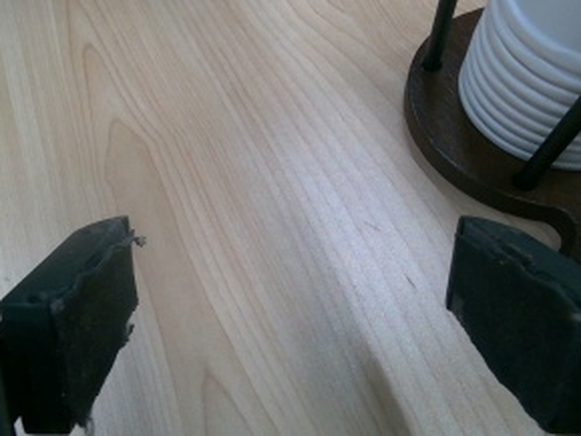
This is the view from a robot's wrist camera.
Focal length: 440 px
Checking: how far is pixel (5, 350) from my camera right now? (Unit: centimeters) The depth is 6.1 centimeters.
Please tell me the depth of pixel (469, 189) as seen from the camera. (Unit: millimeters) That's 176 millimeters.
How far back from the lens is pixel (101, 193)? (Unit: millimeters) Depth: 187 millimeters.
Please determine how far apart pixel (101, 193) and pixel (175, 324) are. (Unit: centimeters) Looks like 7.0 centimeters.
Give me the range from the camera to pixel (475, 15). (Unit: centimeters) Maybe 20.7 centimeters.
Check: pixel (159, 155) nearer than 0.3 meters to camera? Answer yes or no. Yes.
